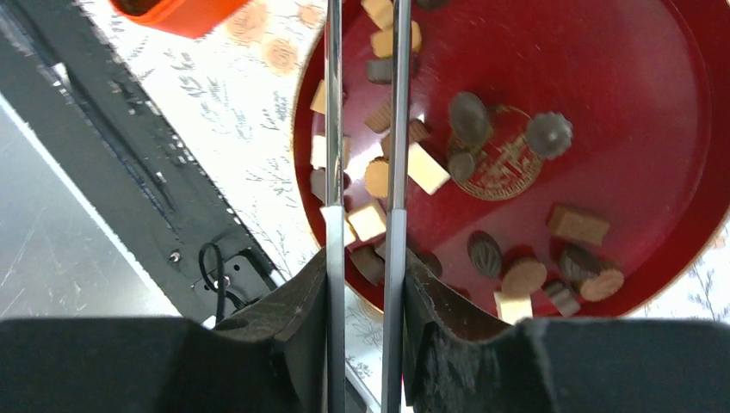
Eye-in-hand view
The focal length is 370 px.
Seen from the camera, the cream cube at (427, 168) lies at a depth of 27.1 cm.
Checking the spot at (219, 286) against the spot at (585, 229), the one with less depth is the spot at (585, 229).
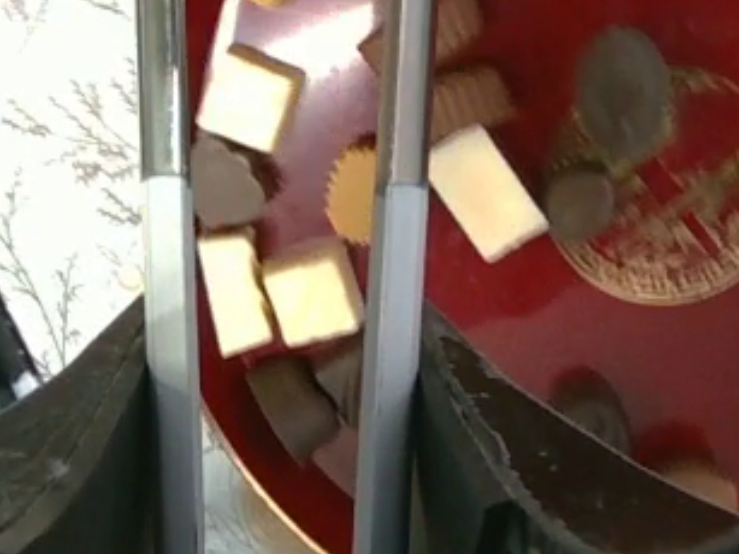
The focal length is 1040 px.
Seen from the camera, the spot at (545, 189) lies at a depth of 30.4 cm.
